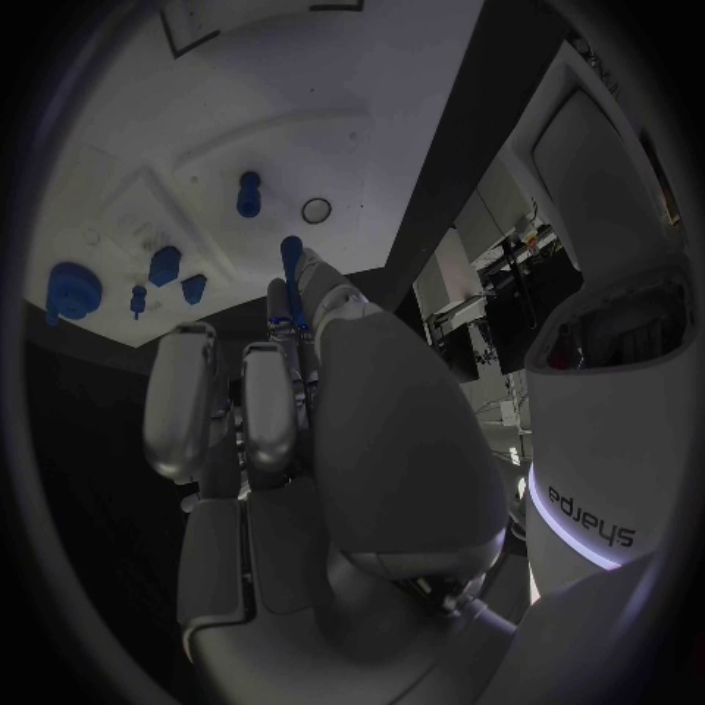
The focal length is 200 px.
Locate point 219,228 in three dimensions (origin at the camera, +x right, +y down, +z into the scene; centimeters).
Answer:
(-9.1, -7.1, 11.4)

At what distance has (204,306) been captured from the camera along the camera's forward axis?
197 mm

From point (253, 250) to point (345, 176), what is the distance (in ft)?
0.29

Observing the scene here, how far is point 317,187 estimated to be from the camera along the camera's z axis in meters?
0.12

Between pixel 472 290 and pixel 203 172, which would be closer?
pixel 203 172

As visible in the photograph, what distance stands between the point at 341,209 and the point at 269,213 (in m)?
0.05

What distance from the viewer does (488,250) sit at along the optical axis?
2.600 feet

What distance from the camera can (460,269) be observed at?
139.1 cm

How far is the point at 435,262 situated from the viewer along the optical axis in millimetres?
1345

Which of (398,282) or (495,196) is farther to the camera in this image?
(495,196)

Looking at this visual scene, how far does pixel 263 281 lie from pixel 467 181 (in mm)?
222

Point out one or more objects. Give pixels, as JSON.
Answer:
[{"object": "small blue peg", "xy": [290, 288]}]

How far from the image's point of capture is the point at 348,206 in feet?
0.46

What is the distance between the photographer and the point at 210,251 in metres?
0.13

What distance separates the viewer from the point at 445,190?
150mm

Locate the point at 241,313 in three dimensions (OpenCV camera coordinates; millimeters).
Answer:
(-145, -42, 249)

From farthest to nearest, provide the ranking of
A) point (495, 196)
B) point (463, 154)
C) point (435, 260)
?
point (435, 260) > point (495, 196) > point (463, 154)

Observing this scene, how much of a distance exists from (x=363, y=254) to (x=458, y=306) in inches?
64.37
